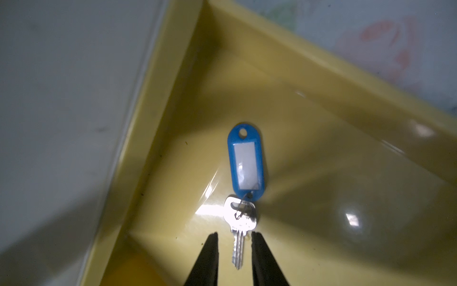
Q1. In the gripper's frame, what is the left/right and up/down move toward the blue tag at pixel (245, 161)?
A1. right: 0.9 centimeters / up: 3.3 centimeters

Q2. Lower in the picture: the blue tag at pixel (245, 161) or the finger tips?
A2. the finger tips

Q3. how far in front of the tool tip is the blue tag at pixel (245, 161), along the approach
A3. about 2.9 centimeters

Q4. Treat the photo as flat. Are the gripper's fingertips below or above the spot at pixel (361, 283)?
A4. above

